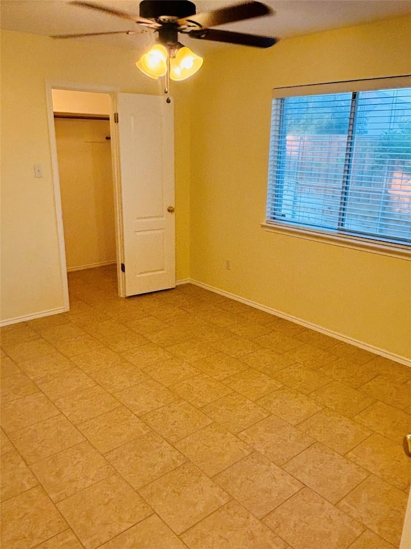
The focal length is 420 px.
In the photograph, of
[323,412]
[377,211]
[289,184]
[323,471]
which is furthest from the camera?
[289,184]

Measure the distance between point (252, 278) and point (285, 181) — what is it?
1.01 m

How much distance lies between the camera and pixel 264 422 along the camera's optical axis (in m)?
2.47

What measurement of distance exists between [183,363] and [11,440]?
125 cm

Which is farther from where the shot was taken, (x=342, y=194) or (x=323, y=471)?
(x=342, y=194)

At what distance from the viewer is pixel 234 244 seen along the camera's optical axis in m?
4.34

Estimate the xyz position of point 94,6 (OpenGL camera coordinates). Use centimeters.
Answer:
(-52, 125, -197)

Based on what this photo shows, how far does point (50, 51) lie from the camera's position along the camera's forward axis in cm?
349

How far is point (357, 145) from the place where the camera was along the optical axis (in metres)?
3.18

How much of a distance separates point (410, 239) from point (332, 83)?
1.31 meters

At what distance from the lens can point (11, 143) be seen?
346 centimetres

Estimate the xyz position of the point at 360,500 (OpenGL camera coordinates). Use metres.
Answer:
(0.71, -1.04, -1.94)

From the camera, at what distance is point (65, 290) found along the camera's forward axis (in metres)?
4.02

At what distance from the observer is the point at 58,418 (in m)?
2.48

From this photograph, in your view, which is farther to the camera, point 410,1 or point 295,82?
point 295,82

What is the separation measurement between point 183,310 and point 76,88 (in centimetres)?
224

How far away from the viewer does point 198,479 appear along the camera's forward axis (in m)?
2.05

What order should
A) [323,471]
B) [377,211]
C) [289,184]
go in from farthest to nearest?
1. [289,184]
2. [377,211]
3. [323,471]

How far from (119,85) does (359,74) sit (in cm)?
215

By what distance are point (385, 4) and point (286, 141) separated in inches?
51.2

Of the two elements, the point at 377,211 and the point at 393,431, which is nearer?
the point at 393,431

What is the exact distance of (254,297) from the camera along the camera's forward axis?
4242 mm

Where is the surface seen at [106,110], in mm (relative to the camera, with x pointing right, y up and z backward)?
(-1198, 1994, -5121)
